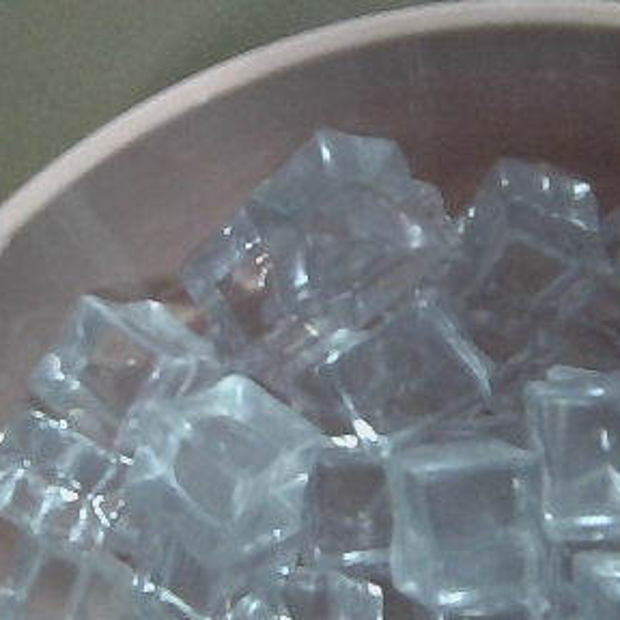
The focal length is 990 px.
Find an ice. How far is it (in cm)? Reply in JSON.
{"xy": [468, 552], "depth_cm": 16.3}
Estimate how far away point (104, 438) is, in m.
0.168
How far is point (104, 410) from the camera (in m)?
0.168
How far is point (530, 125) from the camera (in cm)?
15.9
